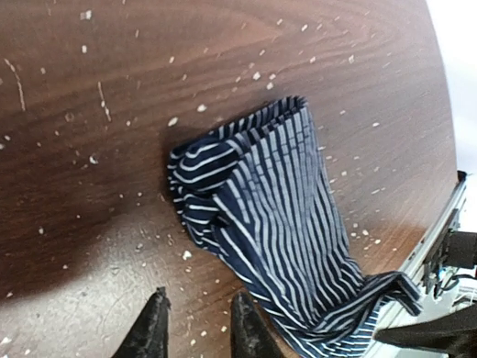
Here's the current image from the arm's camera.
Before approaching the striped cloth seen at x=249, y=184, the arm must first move 0.023 metres to the right and 0.007 metres up.
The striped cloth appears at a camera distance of 0.151 metres.
